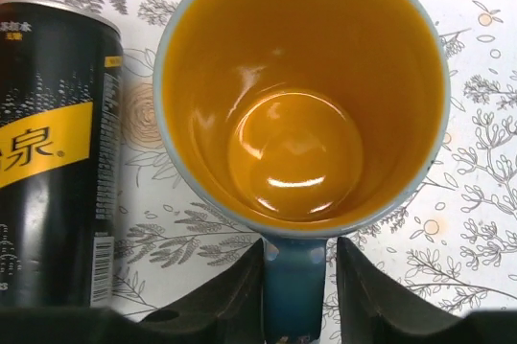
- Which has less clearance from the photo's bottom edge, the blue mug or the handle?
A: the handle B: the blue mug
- A
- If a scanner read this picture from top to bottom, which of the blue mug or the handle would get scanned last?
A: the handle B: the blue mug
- A
